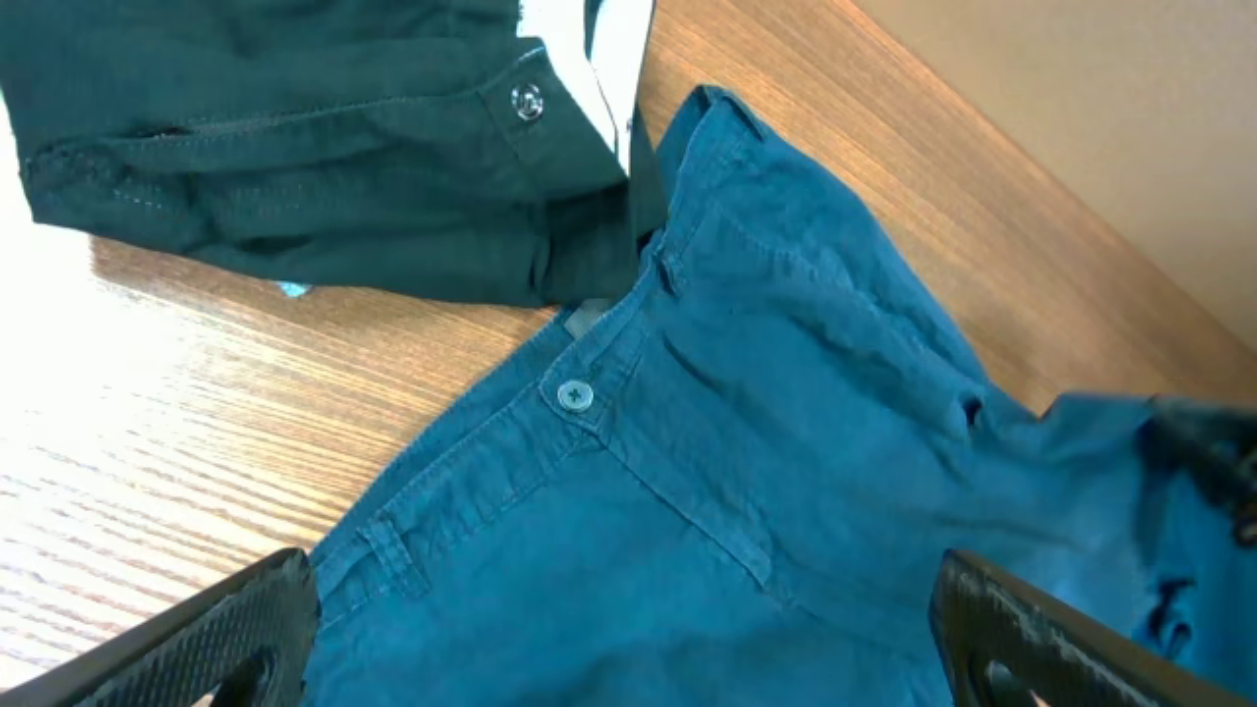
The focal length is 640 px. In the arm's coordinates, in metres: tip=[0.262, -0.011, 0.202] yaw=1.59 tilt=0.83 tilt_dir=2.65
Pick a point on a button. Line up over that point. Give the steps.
Button: at (574, 391)
Going straight down, the gripper lands at: (397, 534)
Gap right in the image ~ 0.077 m
Gap up in the image ~ 0.070 m
Image right, in the arm's axes = (cos(yaw), sin(yaw)) = (cos(1.59), sin(1.59)) = (-0.019, 1.000)
Image up, in the arm's axes = (-sin(yaw), cos(yaw)) = (-1.000, -0.019)
Move = gap right * image right + gap up * image up = 0.077 * (-0.019, 1.000) + 0.070 * (-1.000, -0.019) = (-0.071, 0.076) m
Target = tip + move = (0.262, -0.011) + (-0.071, 0.076) = (0.191, 0.065) m
Distance to move = sqrt((-0.071)**2 + 0.076**2) = 0.104 m
Lined up already (within 0.02 m)? 0.104 >= 0.02, so no
